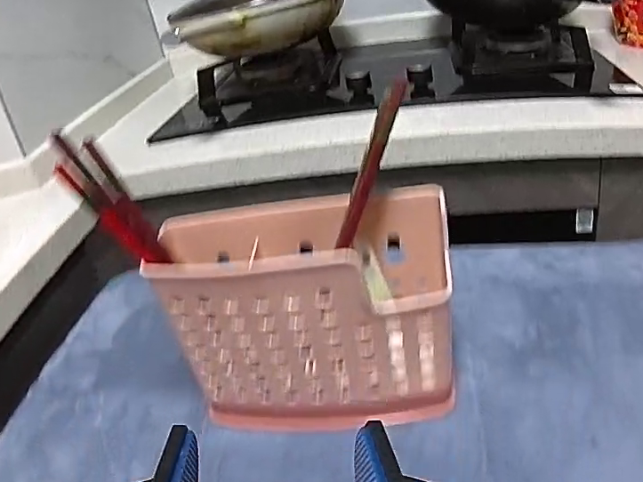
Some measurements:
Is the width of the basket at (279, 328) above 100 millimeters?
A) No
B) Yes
B
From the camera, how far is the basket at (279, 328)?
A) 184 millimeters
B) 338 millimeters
B
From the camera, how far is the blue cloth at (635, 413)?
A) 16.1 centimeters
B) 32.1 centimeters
B
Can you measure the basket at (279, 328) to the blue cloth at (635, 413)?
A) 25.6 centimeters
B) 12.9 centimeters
A
